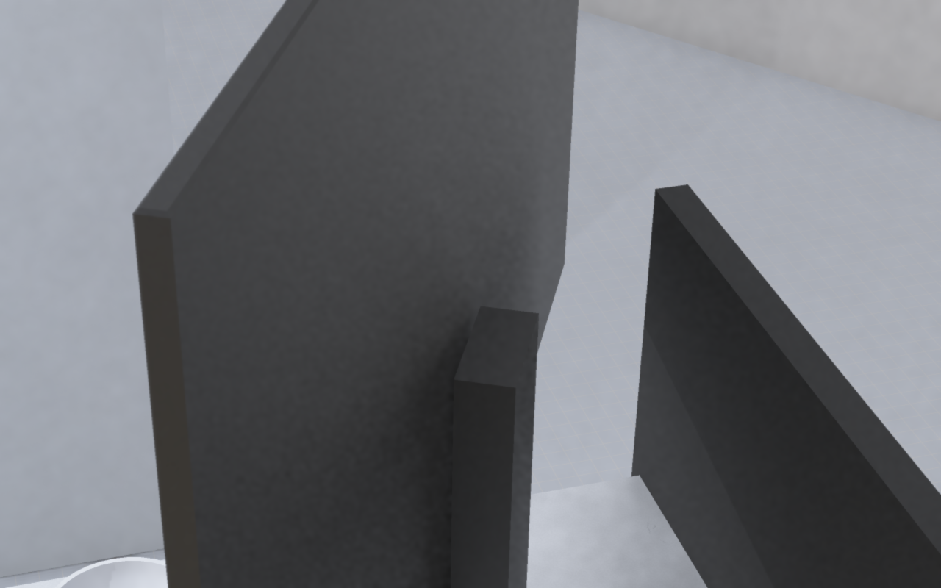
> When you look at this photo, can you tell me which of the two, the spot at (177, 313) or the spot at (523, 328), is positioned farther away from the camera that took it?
The spot at (523, 328), it's more distant.
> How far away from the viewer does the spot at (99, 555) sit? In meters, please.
Somewhere near 2.113 metres.
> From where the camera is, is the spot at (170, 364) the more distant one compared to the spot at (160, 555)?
nope
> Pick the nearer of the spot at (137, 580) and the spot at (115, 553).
It looks like the spot at (137, 580) is nearer.
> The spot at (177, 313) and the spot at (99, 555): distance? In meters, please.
The distance is about 1.802 metres.
